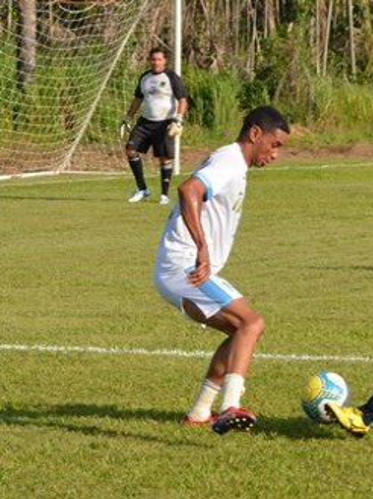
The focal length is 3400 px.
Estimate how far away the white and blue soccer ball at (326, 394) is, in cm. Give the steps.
Edges: (324, 370), (324, 423)
Actual size ≈ 24.8 cm
Size in the image = 423 - 370 = 53 px
Depth = focal length · actual size / size in the image = 3400 · 24.8 / 53 = 1590.9 cm
